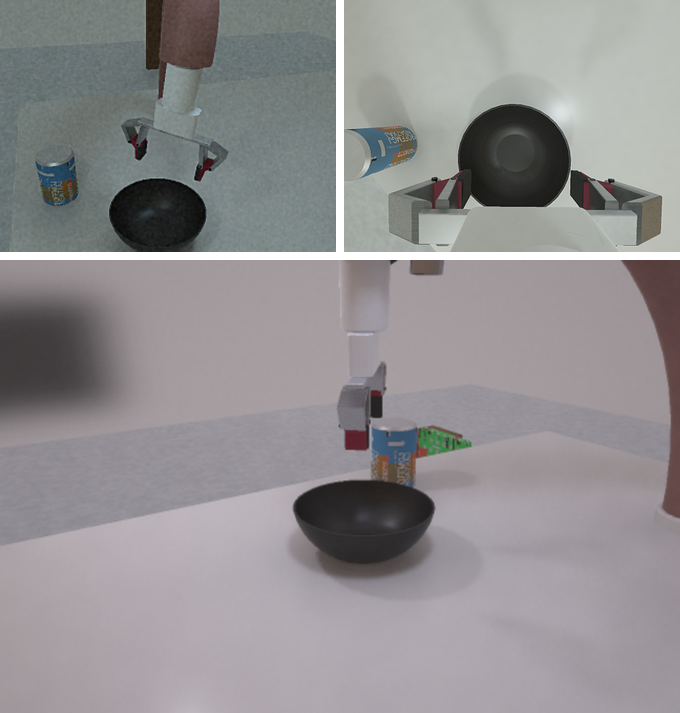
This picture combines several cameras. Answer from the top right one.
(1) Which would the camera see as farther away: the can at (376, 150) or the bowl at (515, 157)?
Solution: bowl
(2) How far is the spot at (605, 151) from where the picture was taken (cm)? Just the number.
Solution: 31.3
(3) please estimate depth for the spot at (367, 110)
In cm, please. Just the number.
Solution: 34.9
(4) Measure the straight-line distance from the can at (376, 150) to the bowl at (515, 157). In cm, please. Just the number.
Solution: 21.9
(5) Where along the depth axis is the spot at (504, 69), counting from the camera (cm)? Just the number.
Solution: 32.1
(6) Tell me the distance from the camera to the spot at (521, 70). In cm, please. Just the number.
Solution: 31.9
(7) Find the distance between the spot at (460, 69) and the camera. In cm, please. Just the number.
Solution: 32.8
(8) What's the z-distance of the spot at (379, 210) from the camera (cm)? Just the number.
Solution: 133.2
